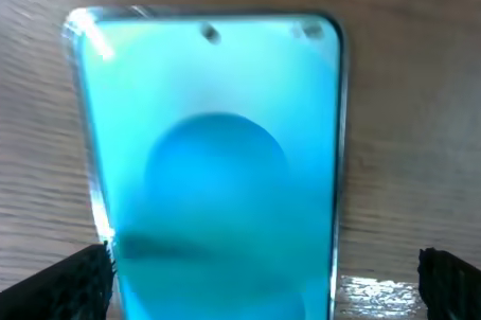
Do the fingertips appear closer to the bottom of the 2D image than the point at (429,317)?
No.

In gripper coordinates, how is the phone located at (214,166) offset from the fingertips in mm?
Left: 16 millimetres, up: 23 millimetres, forward: 15 millimetres.

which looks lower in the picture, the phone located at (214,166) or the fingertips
The fingertips.

